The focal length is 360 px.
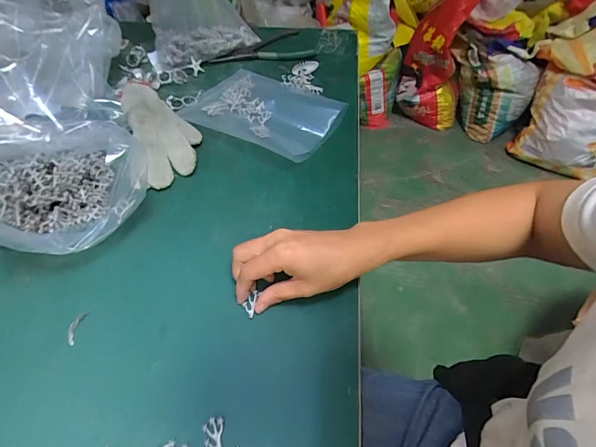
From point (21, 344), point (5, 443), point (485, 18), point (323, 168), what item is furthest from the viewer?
point (485, 18)

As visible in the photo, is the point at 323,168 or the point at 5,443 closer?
the point at 5,443

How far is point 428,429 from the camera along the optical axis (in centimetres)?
39.5

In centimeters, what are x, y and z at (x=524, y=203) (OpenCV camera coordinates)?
(22.2, -2.0, 37.1)

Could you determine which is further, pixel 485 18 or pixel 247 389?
pixel 485 18

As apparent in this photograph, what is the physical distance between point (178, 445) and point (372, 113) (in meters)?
1.598

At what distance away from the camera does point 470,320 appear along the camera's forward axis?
1132mm

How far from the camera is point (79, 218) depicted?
1.245 ft

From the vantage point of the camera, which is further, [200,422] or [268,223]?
[268,223]

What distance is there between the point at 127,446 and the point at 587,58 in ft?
5.907

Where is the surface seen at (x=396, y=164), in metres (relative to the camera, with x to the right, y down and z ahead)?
(0.401, -0.241, 1.508)

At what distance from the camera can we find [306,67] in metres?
0.573

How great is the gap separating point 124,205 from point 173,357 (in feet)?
0.533

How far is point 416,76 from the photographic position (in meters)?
1.582

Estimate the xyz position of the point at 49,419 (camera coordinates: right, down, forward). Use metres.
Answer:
(-0.202, 0.159, 0.284)

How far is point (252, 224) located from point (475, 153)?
1492 mm

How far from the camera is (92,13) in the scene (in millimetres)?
468

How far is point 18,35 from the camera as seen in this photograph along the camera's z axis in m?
0.436

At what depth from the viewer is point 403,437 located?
0.392 metres

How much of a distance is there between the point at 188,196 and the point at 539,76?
159.8 cm

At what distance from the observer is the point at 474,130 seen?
164.0 centimetres

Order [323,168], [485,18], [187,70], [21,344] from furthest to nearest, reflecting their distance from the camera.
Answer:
[485,18]
[187,70]
[323,168]
[21,344]

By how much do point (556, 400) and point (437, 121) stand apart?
1637 mm
